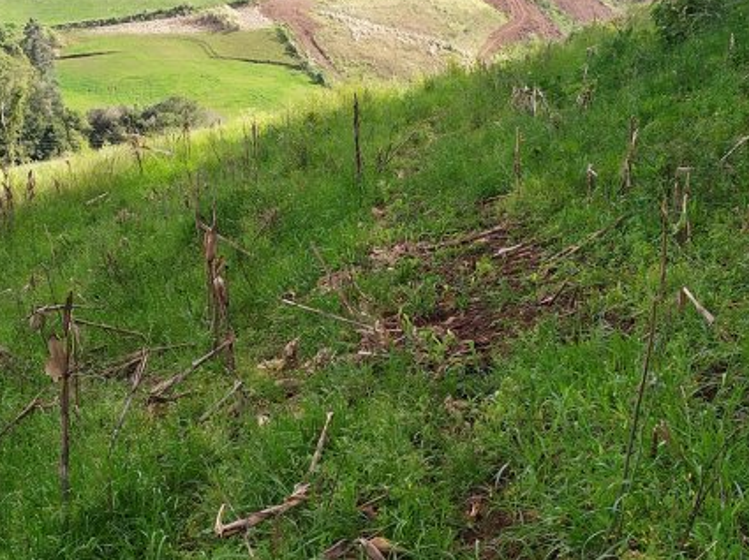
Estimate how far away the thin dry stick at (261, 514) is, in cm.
331.1
